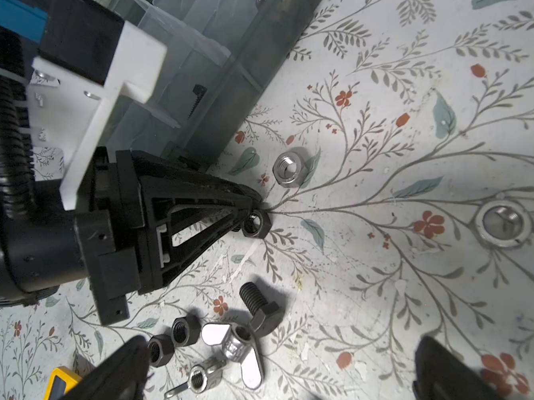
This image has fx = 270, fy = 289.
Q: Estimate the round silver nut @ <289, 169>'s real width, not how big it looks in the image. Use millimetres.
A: about 25 mm
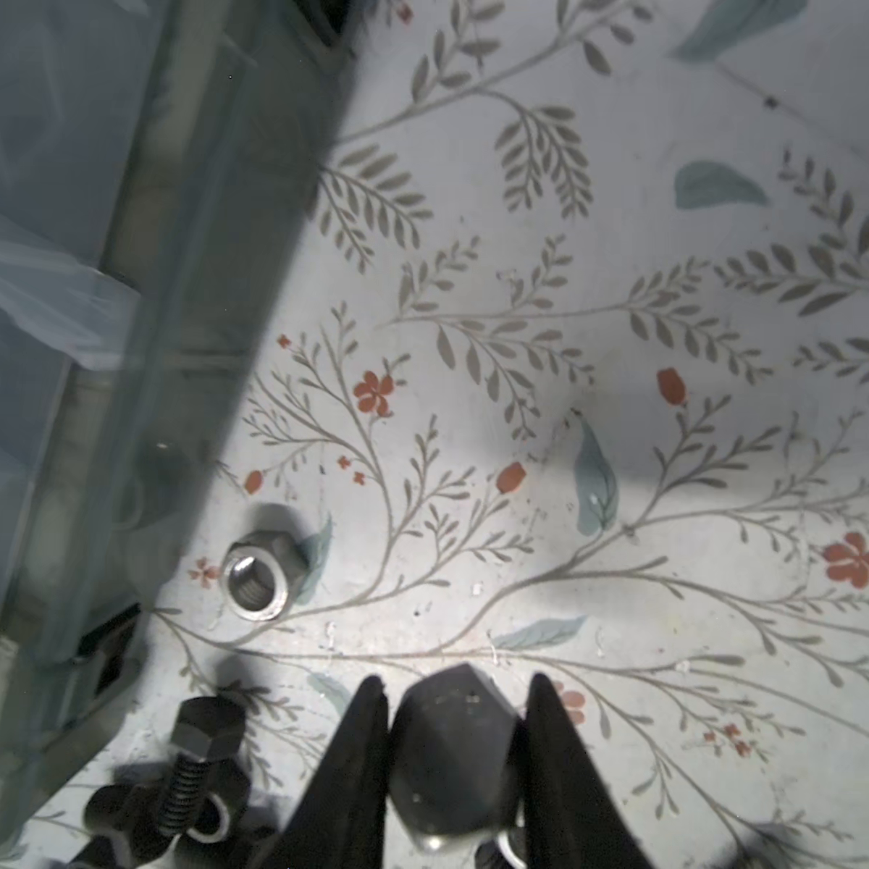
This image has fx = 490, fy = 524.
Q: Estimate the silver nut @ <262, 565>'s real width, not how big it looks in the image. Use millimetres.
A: about 26 mm
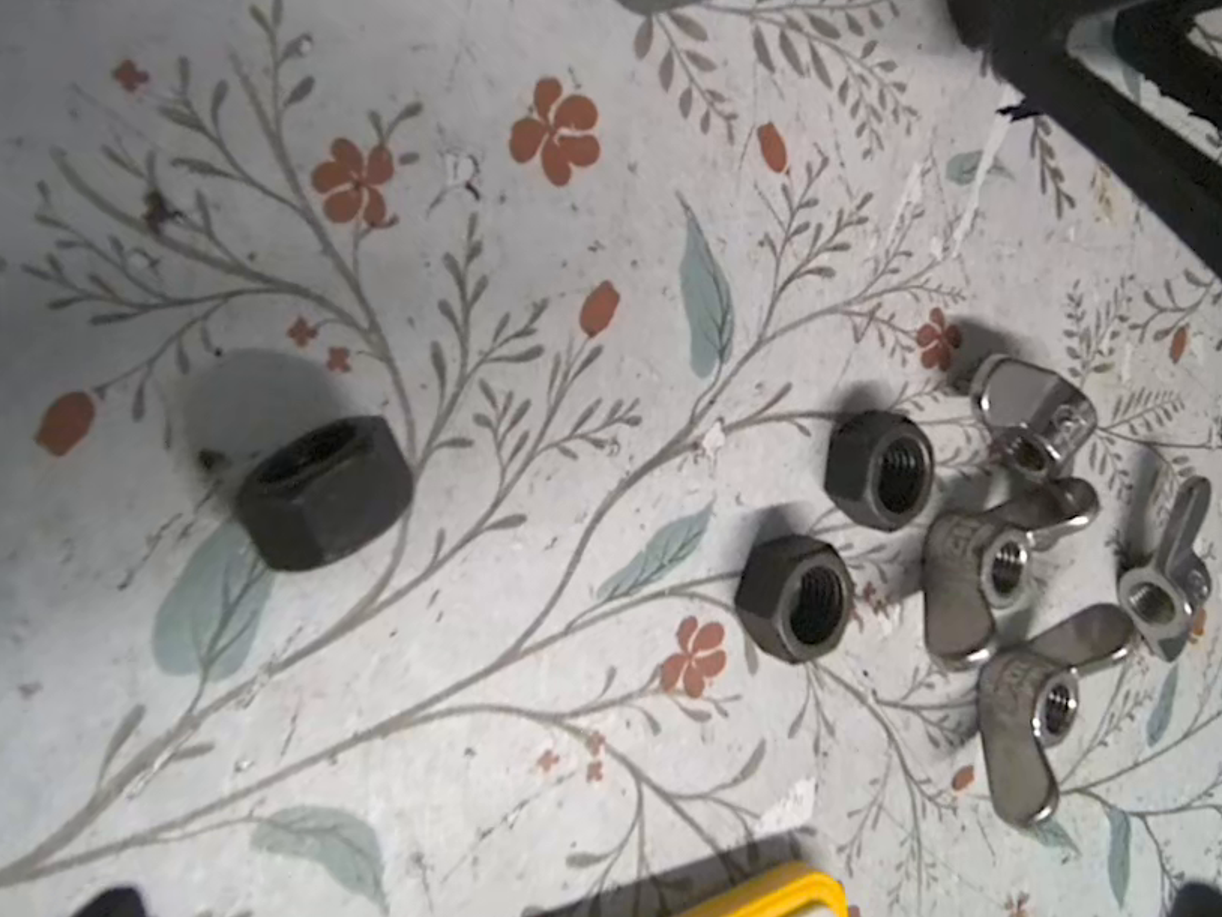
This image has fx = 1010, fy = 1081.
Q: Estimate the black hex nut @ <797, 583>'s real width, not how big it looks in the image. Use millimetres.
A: about 24 mm
